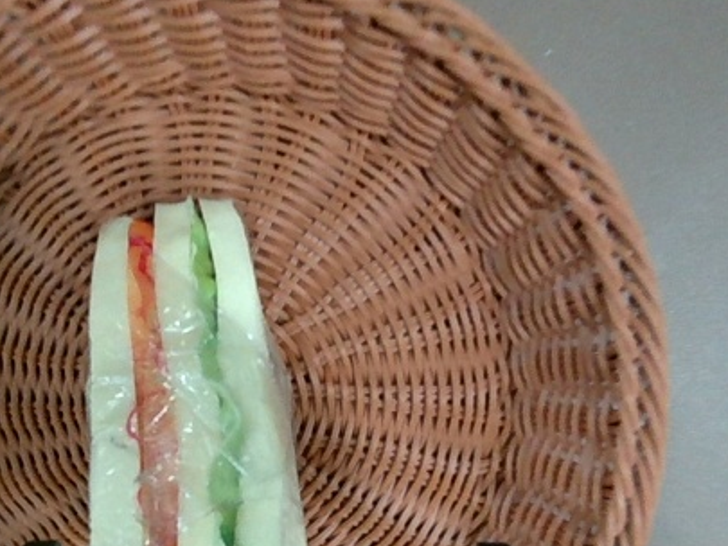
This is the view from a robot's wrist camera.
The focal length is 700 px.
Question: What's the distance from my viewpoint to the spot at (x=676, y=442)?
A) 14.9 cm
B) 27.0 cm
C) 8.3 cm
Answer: B

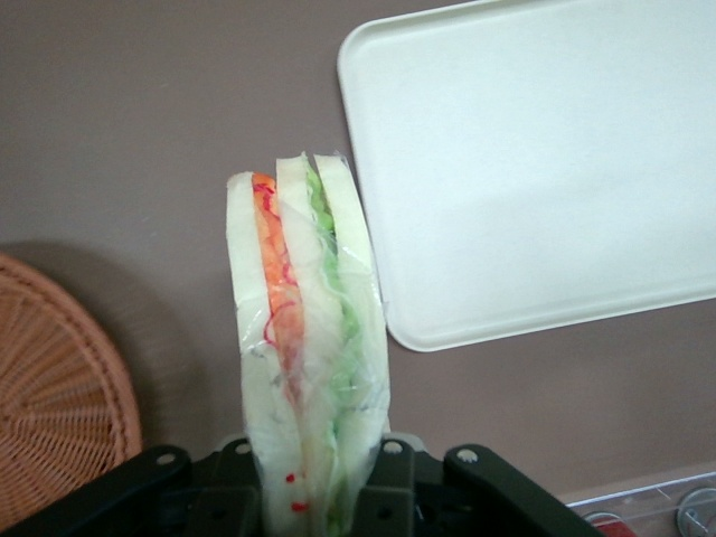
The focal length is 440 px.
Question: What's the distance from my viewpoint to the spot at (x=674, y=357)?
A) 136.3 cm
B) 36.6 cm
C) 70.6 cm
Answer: B

